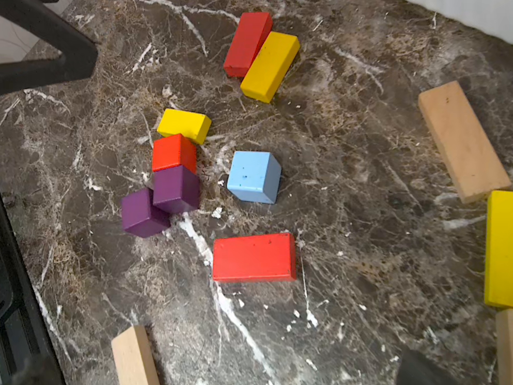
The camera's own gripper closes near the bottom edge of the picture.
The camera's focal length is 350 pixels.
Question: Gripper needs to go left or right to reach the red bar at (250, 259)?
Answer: Right

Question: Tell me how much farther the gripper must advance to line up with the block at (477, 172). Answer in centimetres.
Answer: 12.7 cm

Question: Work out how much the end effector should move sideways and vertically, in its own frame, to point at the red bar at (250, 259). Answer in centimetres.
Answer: Right 1.6 cm; down 7.6 cm

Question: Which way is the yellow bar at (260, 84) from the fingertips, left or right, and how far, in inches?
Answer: Right 1.1 in

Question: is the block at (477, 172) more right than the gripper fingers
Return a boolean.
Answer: True

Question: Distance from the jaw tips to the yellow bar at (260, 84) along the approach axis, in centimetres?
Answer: 24.5 cm

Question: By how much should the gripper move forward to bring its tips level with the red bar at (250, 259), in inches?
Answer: 5.4 in

